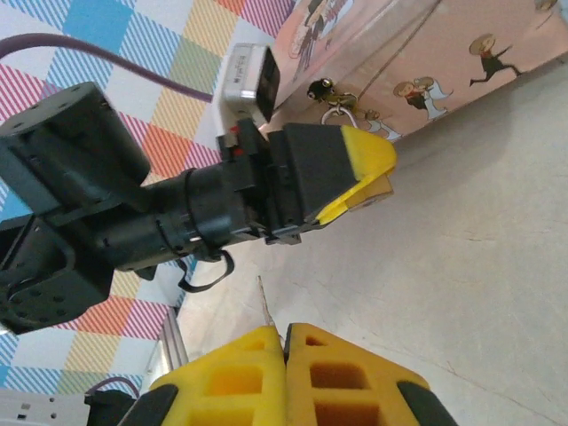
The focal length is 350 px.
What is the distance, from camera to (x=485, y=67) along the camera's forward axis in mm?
196

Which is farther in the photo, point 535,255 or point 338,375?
point 535,255

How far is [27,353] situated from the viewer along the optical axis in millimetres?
666

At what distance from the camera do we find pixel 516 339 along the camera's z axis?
0.590ft

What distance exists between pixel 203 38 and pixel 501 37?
23.94 inches

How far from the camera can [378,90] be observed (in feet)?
0.74

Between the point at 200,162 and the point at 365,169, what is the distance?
1.862 feet

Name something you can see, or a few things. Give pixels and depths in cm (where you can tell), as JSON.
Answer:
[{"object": "tin", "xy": [426, 53], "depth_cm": 19.5}, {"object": "padlock", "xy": [335, 111], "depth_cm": 24.7}, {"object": "thin silvery key", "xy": [264, 310]}]

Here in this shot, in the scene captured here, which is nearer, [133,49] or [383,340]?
[383,340]

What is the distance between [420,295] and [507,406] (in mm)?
77

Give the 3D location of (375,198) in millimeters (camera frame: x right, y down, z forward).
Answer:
(60, -10, 219)

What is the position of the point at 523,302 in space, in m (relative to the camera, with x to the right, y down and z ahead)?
(0.129, 0.046, 0.182)

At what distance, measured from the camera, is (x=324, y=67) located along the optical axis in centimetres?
21.5

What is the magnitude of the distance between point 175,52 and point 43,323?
0.57 metres

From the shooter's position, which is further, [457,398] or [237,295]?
[237,295]

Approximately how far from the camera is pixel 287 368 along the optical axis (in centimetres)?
6.8

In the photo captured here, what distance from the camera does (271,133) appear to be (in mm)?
214

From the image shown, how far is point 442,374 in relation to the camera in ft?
0.68
